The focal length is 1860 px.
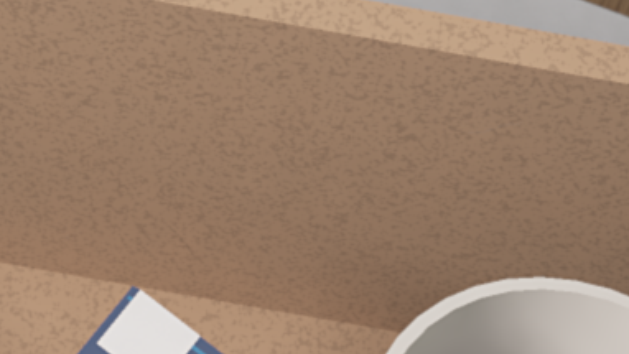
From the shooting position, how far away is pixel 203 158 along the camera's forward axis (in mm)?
518

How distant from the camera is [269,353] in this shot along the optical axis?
0.592 meters

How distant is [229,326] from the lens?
1.952ft

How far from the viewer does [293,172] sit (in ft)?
1.696

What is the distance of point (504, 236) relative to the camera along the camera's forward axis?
0.532m

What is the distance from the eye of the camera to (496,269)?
1.808 ft

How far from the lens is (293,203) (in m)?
0.533

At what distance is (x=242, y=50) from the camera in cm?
46.6

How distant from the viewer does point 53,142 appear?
0.522 metres
